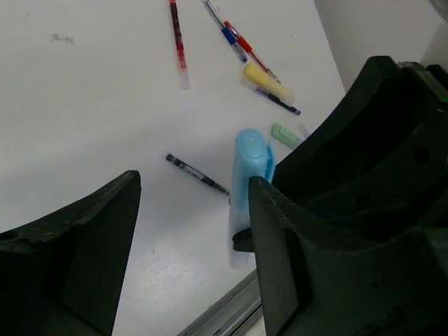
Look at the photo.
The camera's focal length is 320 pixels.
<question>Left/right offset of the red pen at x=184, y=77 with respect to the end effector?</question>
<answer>Left by 27 mm</answer>
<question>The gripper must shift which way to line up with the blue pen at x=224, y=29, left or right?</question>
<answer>Right</answer>
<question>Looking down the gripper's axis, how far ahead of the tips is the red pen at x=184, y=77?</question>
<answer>287 mm</answer>
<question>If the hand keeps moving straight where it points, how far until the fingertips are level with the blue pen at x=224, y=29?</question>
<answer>391 mm</answer>
